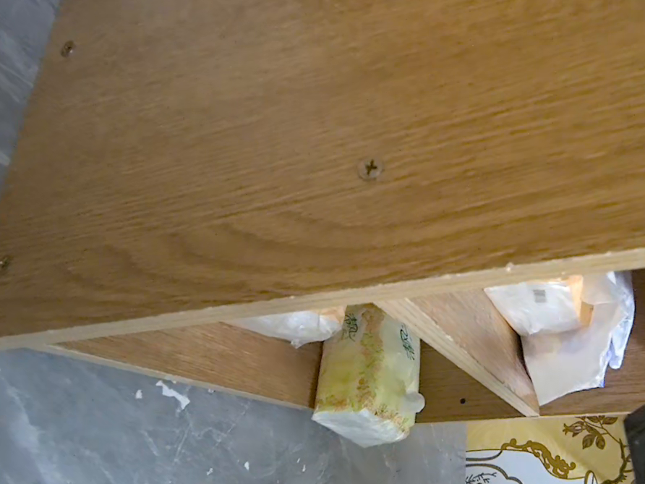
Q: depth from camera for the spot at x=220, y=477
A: 30.5 centimetres.
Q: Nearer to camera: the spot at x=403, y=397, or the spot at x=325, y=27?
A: The spot at x=325, y=27.
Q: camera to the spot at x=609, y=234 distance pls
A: 10.2 centimetres.
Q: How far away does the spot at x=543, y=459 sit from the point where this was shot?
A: 72.6 centimetres.
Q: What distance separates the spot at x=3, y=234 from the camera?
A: 22.6 centimetres.
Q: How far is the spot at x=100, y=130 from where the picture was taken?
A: 22.2 centimetres.
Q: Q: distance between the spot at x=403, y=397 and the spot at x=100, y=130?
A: 24.0 centimetres.
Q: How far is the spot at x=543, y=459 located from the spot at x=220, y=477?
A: 63.7 centimetres.
